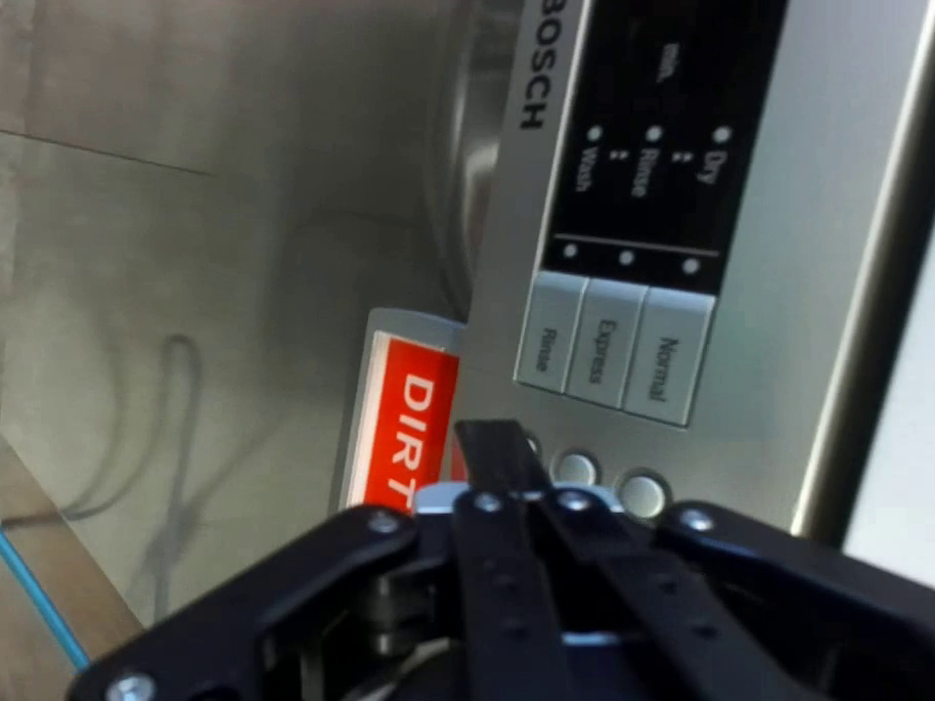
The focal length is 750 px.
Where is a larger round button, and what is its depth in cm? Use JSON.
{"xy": [640, 492], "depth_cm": 18.5}
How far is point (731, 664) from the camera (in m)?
0.081
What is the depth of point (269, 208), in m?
0.352
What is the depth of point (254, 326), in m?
0.360
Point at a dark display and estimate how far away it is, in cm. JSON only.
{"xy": [676, 59], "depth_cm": 17.9}
